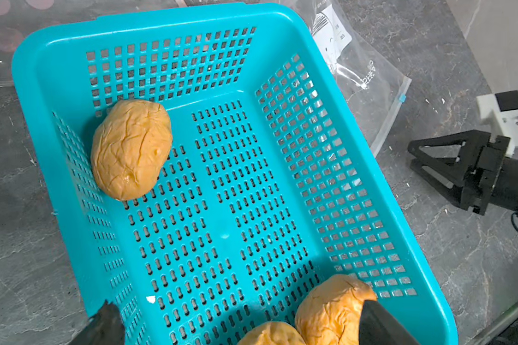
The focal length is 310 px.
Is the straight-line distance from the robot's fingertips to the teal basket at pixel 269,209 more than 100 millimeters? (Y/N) Y.
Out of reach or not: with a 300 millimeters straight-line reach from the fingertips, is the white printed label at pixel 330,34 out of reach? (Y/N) Y.
